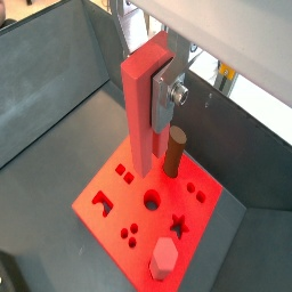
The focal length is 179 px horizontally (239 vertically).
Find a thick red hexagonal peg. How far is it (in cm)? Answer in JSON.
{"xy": [163, 265], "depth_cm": 22.9}
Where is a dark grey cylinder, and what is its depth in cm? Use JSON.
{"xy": [172, 154], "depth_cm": 33.9}
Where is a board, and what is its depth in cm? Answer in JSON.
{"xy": [126, 205], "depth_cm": 36.5}
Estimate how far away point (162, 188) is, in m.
0.383
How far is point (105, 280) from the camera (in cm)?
35.1
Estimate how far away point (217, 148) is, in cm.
42.4
